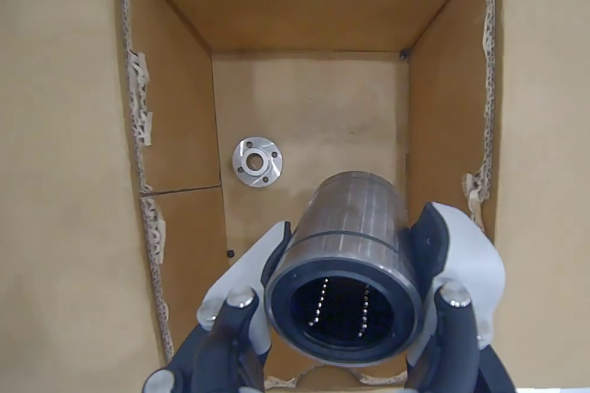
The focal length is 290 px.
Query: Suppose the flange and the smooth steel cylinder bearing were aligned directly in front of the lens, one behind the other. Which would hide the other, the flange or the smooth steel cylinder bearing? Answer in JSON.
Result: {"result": "the smooth steel cylinder bearing"}
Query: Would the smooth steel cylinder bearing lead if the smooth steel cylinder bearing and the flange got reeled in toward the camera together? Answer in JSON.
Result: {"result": "yes"}
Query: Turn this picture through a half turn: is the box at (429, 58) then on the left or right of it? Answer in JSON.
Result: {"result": "left"}
